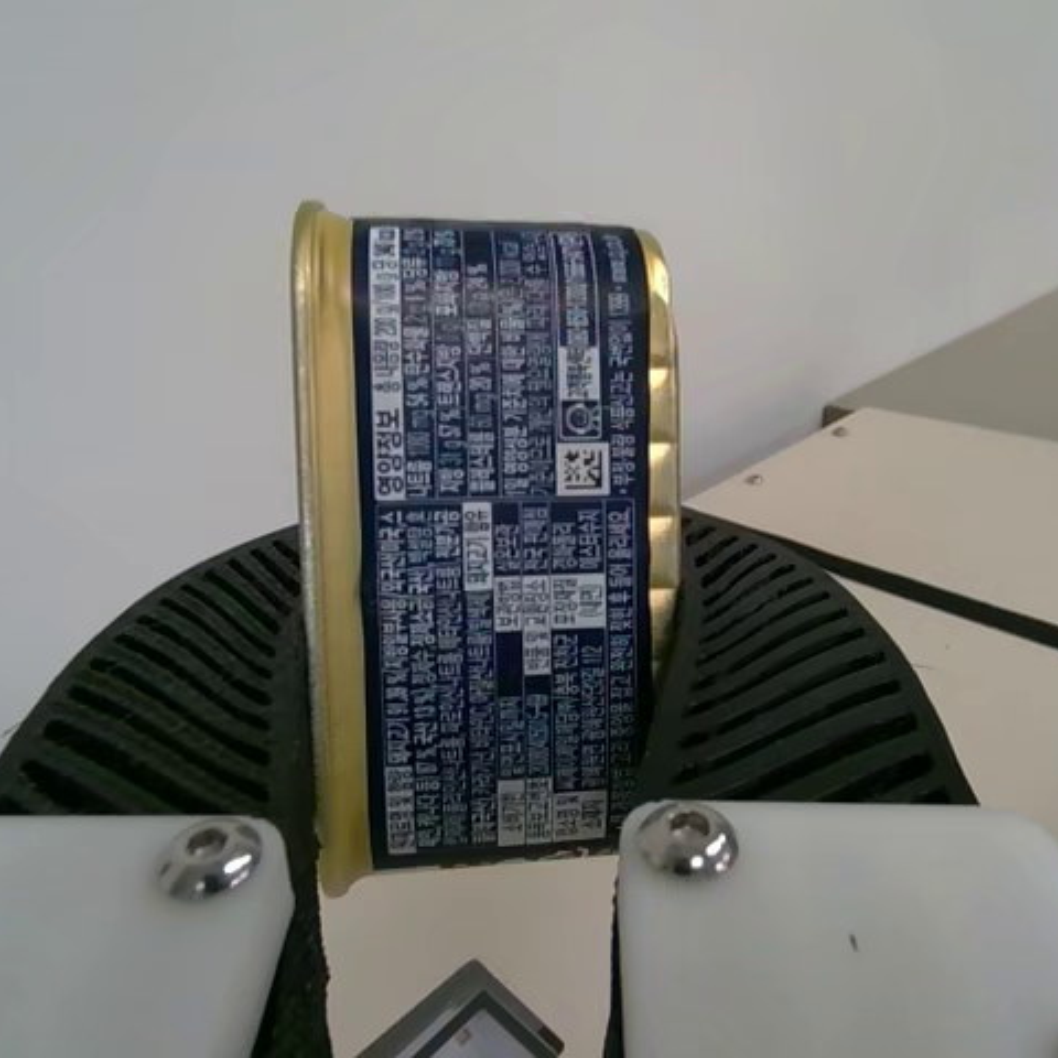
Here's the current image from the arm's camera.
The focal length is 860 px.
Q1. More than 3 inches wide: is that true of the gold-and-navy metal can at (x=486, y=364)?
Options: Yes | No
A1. No

